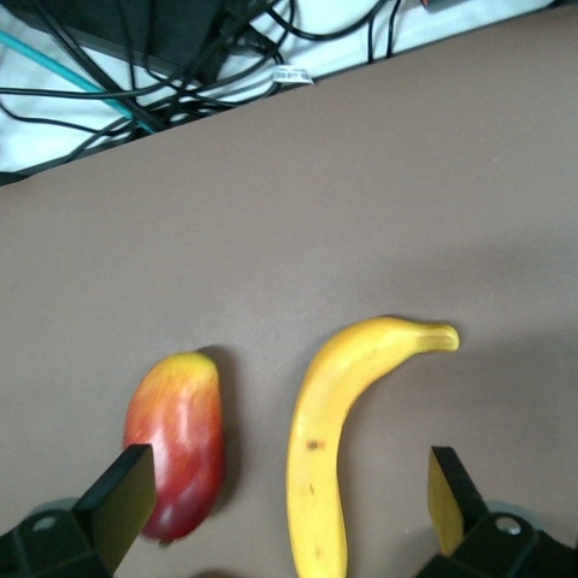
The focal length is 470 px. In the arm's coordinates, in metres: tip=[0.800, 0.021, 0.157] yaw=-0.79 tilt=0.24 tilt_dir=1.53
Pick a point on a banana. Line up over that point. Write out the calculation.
Banana: at (323, 447)
Spot straight below the gripper: (336, 413)
Error right in the image ≈ -0.008 m
Error up in the image ≈ -0.020 m
Image right, in the arm's axes = (cos(yaw), sin(yaw)) = (cos(-0.79), sin(-0.79)) = (0.704, -0.710)
Image up, in the arm's axes = (-sin(yaw), cos(yaw)) = (0.710, 0.704)
Move = error right · image right + error up · image up = -0.008 · (0.704, -0.710) + (-0.020) · (0.710, 0.704) = (-0.020, -0.008) m
New position = tip + move = (0.800, 0.021) + (-0.020, -0.008) = (0.780, 0.013) m
Distance to move = √((-0.020)² + (-0.008)²) = 0.022 m
Lined up before the move (within 0.02 m)? 0.022 ≥ 0.02, so no
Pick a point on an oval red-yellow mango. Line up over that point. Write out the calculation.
Oval red-yellow mango: at (180, 440)
Spot straight below the gripper: (336, 413)
Error right in the image ≈ -0.095 m
Error up in the image ≈ -0.015 m
Image right, in the arm's axes = (cos(yaw), sin(yaw)) = (cos(-0.79), sin(-0.79)) = (0.704, -0.710)
Image up, in the arm's axes = (-sin(yaw), cos(yaw)) = (0.710, 0.704)
Move = error right · image right + error up · image up = -0.095 · (0.704, -0.710) + (-0.015) · (0.710, 0.704) = (-0.078, 0.057) m
New position = tip + move = (0.800, 0.021) + (-0.078, 0.057) = (0.722, 0.078) m
Distance to move = √((-0.078)² + 0.057²) = 0.097 m
Lined up before the move (within 0.02 m)? 0.097 ≥ 0.02, so no
